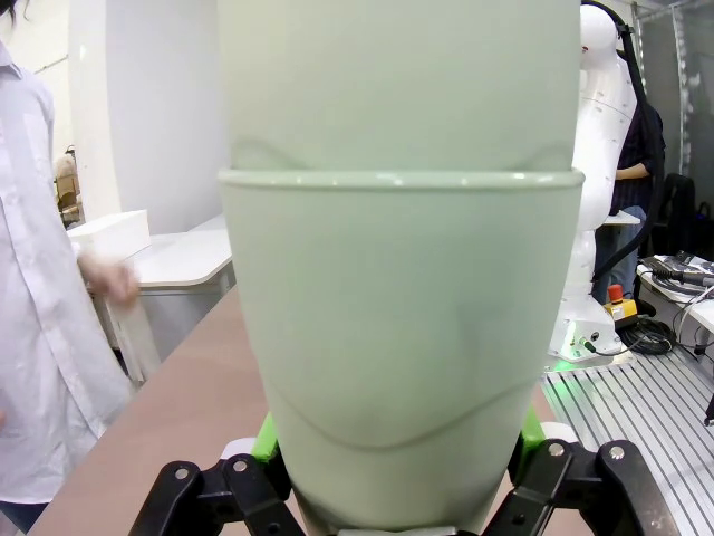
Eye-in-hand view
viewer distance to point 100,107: 60 in
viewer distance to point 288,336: 3 in
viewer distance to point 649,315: 35 in
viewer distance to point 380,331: 3 in
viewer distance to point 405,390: 3 in
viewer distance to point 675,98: 105 in
